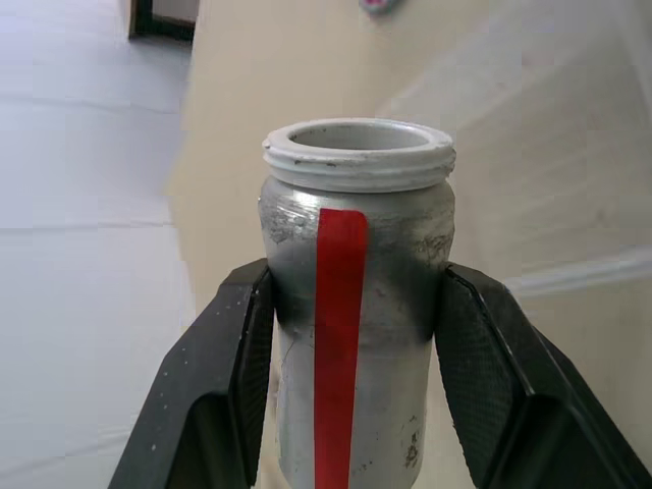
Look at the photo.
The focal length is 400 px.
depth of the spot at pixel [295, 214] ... 76 mm
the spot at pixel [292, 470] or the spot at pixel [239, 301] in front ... the spot at pixel [239, 301]
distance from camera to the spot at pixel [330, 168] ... 70 mm
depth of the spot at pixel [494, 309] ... 71 mm
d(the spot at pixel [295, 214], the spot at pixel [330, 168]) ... 12 mm
